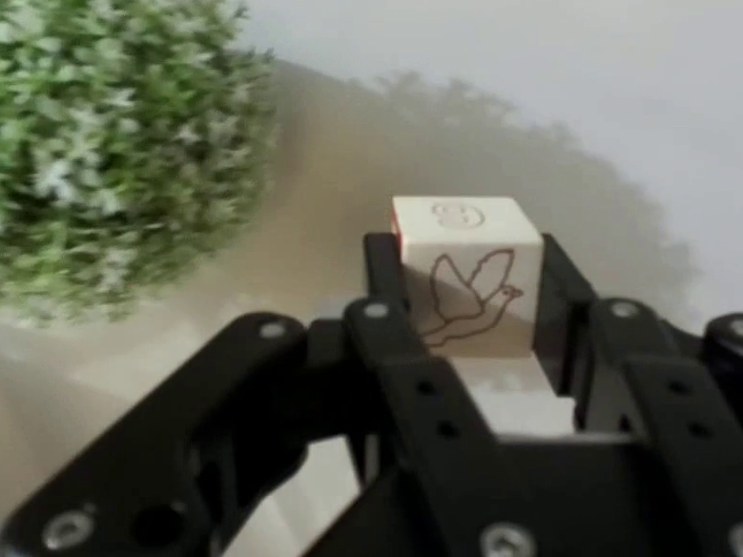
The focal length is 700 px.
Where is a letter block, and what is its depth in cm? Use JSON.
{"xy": [469, 289], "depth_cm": 15.2}
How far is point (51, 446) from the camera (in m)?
0.32
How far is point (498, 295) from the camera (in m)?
0.15
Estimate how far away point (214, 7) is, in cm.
20.3
